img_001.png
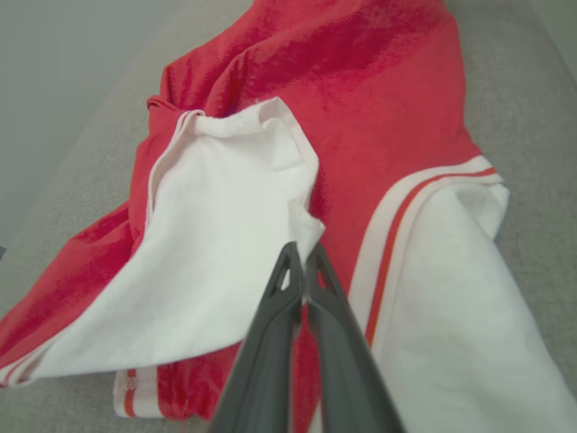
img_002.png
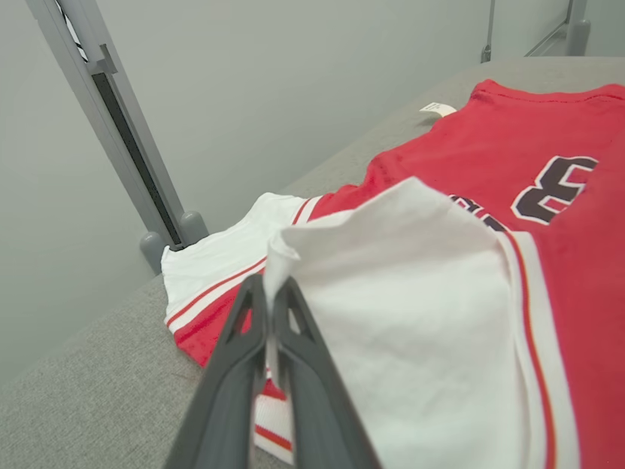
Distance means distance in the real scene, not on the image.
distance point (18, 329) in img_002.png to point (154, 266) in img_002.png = 20.8 centimeters
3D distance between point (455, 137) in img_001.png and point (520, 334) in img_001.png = 9.3 centimeters
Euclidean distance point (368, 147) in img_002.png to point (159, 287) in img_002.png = 25.7 centimeters
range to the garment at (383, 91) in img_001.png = 16.8 centimeters
